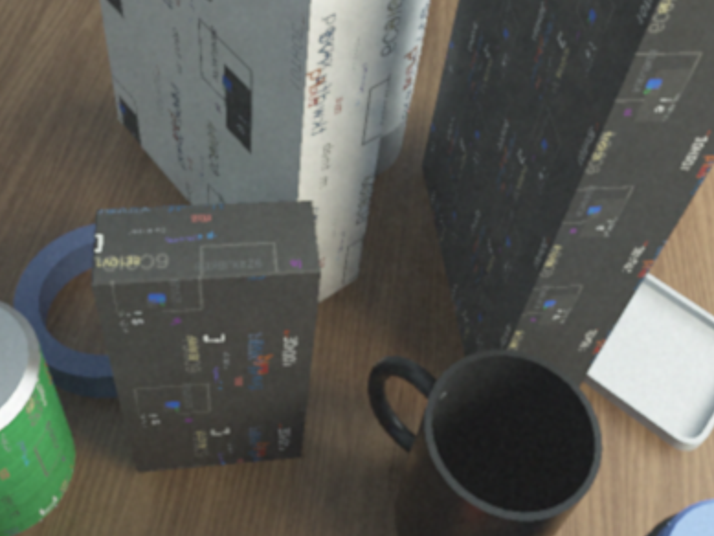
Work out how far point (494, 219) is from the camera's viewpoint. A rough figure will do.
459 millimetres
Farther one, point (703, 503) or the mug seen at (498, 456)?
The mug seen at (498, 456)
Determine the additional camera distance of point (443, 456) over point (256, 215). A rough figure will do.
137 millimetres
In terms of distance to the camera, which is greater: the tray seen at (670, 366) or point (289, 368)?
The tray seen at (670, 366)
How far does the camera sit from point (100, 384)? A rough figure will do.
490 millimetres
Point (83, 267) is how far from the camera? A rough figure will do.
542 millimetres
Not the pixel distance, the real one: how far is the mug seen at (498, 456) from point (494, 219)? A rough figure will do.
131 millimetres
